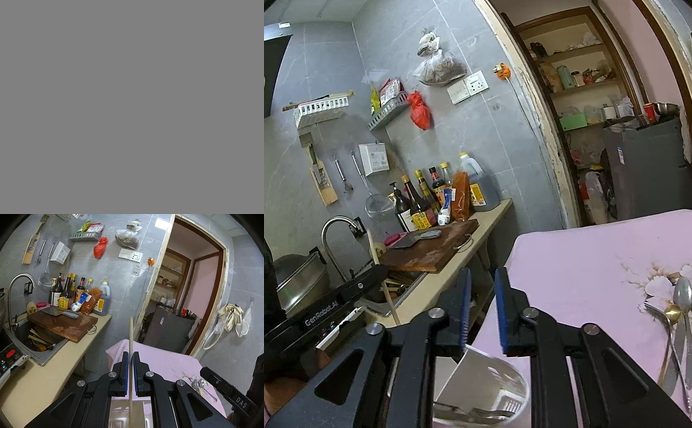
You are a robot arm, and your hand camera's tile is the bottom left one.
Along the camera's viewing axis, the point at (199, 381) is 34.1 cm out.
Judging by eye, the beige counter at (49, 372) is 20.2 cm from the camera.
The camera is separated from the wooden chopping board at (66, 324) by 40.7 cm.
Comparing the point at (119, 291) with the grey fridge at (166, 332), the nearer to the camera is the point at (119, 291).
In this image, the depth of the point at (163, 342) is roughly 131.3 cm.
The point at (161, 350) is more remote from the camera than the point at (81, 351) by 17.4 cm.
